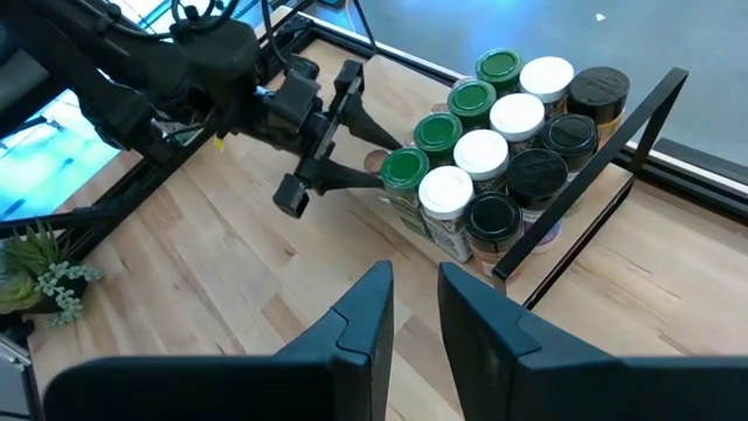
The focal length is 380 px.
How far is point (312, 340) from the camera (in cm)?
6.2
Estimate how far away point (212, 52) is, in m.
0.334
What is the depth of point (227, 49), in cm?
33.5
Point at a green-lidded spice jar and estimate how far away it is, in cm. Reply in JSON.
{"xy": [471, 98], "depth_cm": 34.9}
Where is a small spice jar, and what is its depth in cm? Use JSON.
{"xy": [482, 150], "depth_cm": 31.9}
